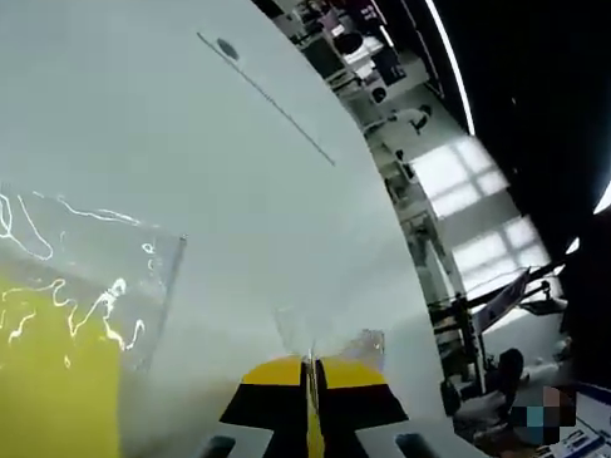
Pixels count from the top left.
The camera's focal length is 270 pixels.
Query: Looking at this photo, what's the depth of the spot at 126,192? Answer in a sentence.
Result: The spot at 126,192 sits about 10 cm away.
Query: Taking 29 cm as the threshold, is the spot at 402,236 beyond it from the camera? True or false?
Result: True
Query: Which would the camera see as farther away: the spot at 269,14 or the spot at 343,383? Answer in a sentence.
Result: The spot at 269,14 is the farther one.
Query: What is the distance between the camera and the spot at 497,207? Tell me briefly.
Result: 397 cm, roughly.
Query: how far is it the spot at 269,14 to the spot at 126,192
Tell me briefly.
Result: approx 257 cm
